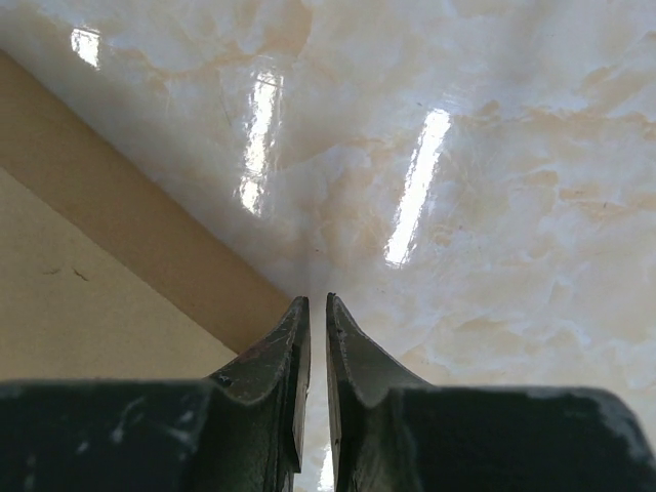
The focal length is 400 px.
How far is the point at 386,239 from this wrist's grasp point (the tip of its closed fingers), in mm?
43

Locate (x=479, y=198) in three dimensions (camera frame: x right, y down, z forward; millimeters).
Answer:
(61, -21, 162)

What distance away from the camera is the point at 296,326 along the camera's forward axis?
0.111m

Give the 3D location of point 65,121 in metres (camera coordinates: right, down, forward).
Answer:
(-0.093, -0.045, 0.141)

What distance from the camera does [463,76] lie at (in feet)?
0.473

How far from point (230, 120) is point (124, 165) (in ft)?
0.144

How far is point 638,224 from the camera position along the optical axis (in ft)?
0.544

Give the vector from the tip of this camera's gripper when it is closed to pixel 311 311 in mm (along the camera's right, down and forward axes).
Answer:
(-4, 8, 34)

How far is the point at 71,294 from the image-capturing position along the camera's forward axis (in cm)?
11.1

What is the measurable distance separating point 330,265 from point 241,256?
0.039 m

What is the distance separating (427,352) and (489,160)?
3.63 inches

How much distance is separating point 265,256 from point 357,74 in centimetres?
8.1

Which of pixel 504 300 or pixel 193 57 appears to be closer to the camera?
pixel 193 57

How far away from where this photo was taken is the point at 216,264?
5.85 inches

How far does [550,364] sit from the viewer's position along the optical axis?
7.64 inches

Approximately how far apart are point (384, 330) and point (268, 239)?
0.069 meters

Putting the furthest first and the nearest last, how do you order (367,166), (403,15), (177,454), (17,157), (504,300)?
(504,300)
(367,166)
(403,15)
(17,157)
(177,454)

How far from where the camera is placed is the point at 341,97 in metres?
0.147

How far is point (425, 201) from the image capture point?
163mm

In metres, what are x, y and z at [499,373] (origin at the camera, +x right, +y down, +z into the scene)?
(0.084, 0.061, 0.196)

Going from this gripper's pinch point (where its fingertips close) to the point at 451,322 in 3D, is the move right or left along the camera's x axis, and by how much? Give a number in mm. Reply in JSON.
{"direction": "right", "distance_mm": 61}

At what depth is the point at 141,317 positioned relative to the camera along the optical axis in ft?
0.361

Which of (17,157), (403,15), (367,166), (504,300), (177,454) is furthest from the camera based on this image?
(504,300)

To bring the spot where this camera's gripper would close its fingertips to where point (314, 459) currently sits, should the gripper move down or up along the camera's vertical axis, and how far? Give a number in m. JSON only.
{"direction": "down", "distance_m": 0.096}

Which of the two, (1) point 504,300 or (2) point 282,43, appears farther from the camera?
(1) point 504,300
